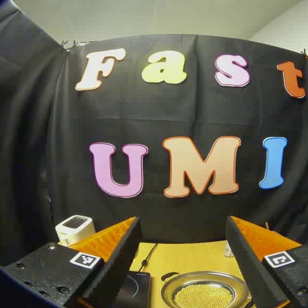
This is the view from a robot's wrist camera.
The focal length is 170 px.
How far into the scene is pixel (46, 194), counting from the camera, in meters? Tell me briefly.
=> In this image, the depth of pixel (46, 194) is roughly 0.835 meters.
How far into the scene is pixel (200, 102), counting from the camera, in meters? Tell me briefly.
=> In this image, the depth of pixel (200, 102) is roughly 0.733 meters.
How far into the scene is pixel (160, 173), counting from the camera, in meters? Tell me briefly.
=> In this image, the depth of pixel (160, 173) is roughly 0.765 meters.
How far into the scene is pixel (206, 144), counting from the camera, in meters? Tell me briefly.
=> In this image, the depth of pixel (206, 144) is roughly 0.728 meters.
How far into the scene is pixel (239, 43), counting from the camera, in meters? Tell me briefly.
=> In this image, the depth of pixel (239, 43) is roughly 0.703 meters.
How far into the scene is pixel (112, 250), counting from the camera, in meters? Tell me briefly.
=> In this image, the depth of pixel (112, 250) is roughly 0.093 meters.
